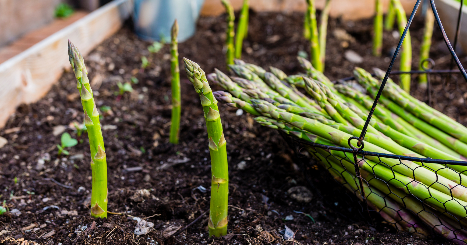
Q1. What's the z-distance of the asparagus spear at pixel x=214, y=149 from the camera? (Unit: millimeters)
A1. 374mm, roughly.

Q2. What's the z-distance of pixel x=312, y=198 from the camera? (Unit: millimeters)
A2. 487mm, roughly.

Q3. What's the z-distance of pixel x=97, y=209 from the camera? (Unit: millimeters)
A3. 409mm, roughly.

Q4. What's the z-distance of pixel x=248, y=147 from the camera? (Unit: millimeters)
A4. 560mm, roughly.

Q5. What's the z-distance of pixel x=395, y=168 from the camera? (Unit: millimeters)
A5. 396mm, roughly.

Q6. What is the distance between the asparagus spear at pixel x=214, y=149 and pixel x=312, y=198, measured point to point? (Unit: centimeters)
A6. Roughly 17.7cm in a straight line.

